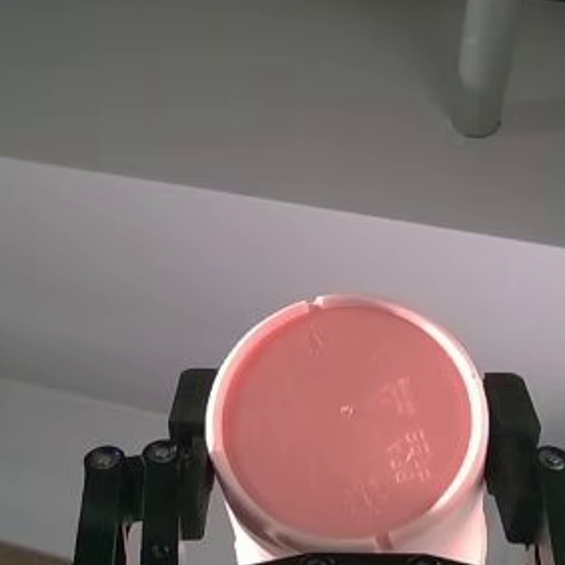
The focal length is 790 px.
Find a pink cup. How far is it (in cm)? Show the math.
Location: (347, 411)
Opposite edges: (207, 429), (485, 429)
Span in the image = 485 - 207 = 278 px
True span ~ 5.3 cm
Distance = focal length * true span / span in the image = 790 * 5.3 / 278 = 15.1 cm
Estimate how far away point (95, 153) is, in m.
0.774
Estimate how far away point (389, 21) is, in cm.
89.1
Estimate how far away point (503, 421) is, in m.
0.161
